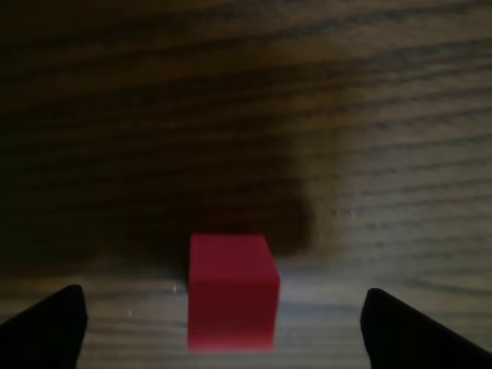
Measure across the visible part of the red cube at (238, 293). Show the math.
True span ≈ 2.4 cm
Edges: (188, 292), (277, 294)
Span in the image = √((277 - 188)² + (294 - 292)²) = 89 px
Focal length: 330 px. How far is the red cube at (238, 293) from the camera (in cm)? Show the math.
Depth = focal length × true span / span in the image = 330 × 2.4 / 89 = 8.9 cm
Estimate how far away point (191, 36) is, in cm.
10.0
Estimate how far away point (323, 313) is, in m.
0.131
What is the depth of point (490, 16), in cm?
10.2
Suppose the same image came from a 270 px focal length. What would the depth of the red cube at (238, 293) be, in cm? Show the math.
Depth = focal length × true span / span in the image = 270 × 2.4 / 89 = 7.3 cm
